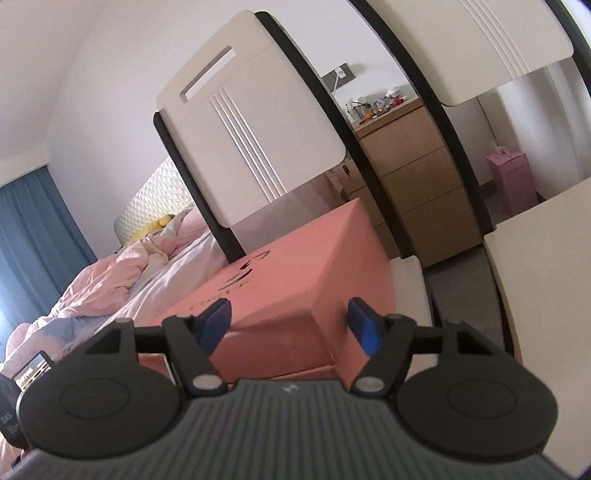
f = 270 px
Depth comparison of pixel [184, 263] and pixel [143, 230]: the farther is pixel [143, 230].
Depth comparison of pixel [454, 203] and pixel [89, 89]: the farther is pixel [89, 89].
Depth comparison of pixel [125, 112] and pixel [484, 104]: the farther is pixel [125, 112].
